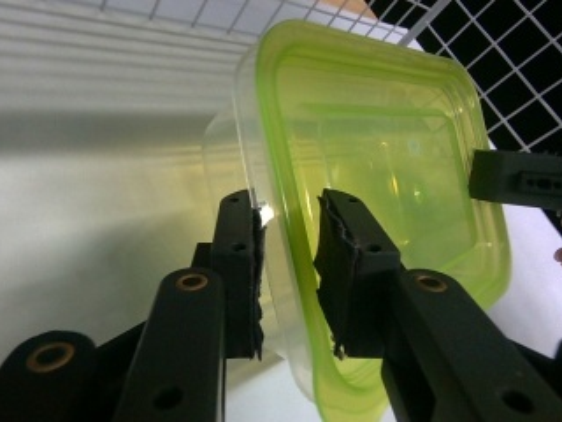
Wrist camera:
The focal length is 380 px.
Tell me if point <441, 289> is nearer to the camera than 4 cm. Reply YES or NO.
NO.
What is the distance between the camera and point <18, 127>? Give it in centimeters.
12.4 cm.
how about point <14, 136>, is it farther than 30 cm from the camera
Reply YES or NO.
NO.
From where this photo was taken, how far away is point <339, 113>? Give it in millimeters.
174 mm.
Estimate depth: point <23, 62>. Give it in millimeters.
137 mm.
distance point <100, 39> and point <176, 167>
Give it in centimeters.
7.2 cm.
